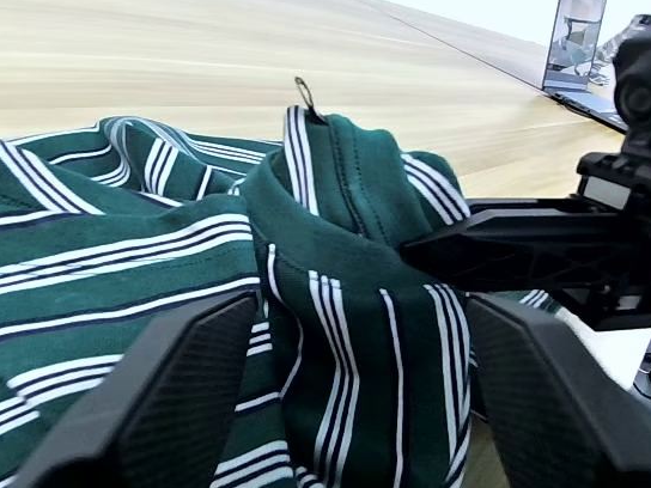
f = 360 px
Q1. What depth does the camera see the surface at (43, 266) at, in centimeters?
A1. Depth: 12.0 cm.

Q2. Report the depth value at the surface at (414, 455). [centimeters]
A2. The depth is 11.1 cm.

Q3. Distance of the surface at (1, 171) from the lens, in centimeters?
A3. I'd say 13.1 cm.

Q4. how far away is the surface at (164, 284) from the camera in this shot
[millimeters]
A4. The camera is 121 mm from the surface at (164, 284).

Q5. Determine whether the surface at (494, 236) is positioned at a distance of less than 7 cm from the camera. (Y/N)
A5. N

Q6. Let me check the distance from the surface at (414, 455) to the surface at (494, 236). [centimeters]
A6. roughly 7.7 cm

